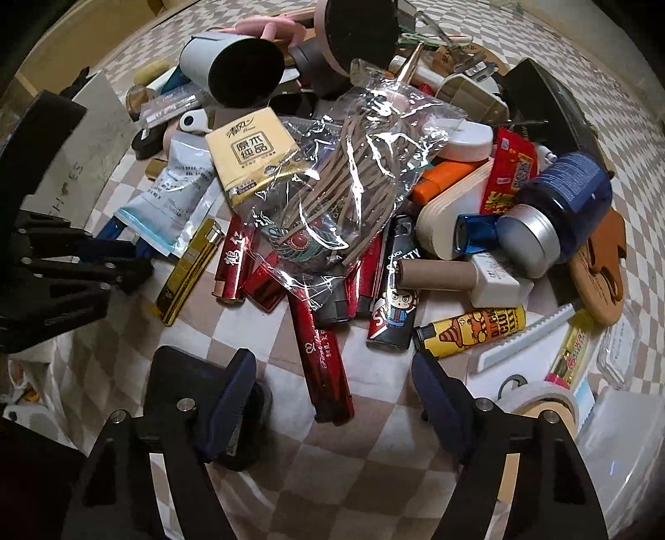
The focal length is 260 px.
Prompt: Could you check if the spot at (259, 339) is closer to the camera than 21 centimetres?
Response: Yes.

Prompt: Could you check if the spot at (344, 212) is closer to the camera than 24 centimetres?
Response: Yes.

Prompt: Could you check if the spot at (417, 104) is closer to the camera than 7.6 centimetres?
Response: No.

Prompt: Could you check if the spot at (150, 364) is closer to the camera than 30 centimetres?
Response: Yes.

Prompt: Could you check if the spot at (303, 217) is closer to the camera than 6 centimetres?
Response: No.

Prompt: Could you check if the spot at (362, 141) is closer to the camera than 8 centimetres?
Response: No.

